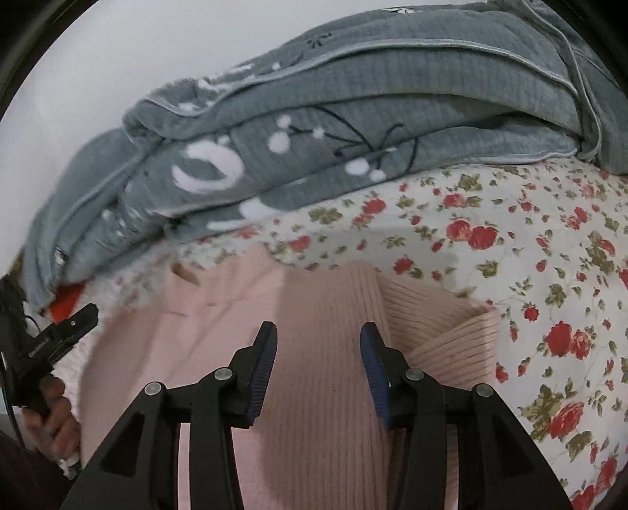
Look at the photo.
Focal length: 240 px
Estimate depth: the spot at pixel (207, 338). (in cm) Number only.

15.8

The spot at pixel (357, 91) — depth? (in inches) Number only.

6.6

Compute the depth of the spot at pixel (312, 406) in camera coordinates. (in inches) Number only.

3.9

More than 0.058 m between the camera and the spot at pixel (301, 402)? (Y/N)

Y

